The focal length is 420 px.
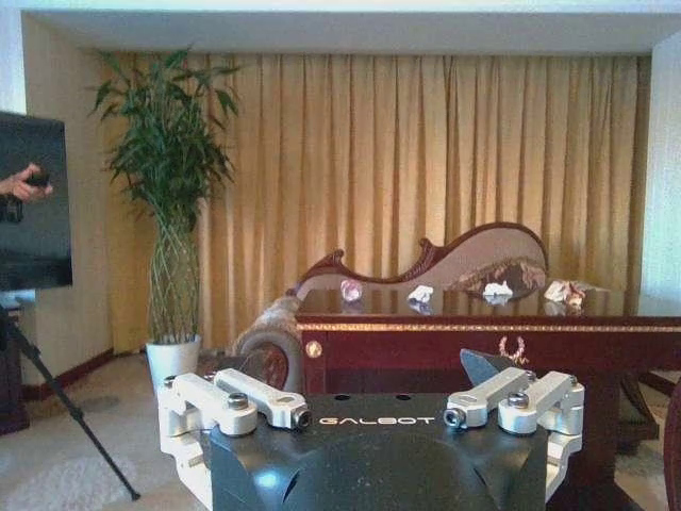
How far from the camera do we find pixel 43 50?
2558 mm

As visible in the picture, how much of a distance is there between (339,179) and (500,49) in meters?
1.490

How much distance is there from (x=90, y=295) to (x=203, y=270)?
0.809m

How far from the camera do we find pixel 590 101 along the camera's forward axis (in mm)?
3234

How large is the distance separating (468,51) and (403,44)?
1.665 ft

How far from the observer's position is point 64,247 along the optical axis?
7.813 feet

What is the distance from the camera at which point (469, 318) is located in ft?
3.746

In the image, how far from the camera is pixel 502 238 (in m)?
2.705

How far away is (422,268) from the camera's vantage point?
9.044 ft

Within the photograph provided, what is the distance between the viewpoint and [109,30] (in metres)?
2.672

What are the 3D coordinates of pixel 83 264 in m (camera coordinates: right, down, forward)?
(-1.843, 0.033, 2.967)

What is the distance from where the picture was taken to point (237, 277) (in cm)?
330.4

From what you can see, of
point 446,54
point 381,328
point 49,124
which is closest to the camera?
point 381,328

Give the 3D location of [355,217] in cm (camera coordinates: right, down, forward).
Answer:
(10.7, -32.9, 326.7)

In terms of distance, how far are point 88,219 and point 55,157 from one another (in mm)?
762

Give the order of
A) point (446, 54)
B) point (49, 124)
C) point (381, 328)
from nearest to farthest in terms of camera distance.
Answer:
point (381, 328), point (49, 124), point (446, 54)

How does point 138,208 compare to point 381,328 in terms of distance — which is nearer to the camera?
point 381,328

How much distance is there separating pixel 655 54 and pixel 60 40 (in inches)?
155.02

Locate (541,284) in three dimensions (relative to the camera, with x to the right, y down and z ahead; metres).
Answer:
(1.170, 0.146, 2.457)

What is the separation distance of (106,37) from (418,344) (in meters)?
2.985

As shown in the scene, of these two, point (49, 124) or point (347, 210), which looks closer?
point (49, 124)

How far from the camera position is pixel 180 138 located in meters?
2.461

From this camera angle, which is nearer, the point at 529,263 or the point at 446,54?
the point at 529,263
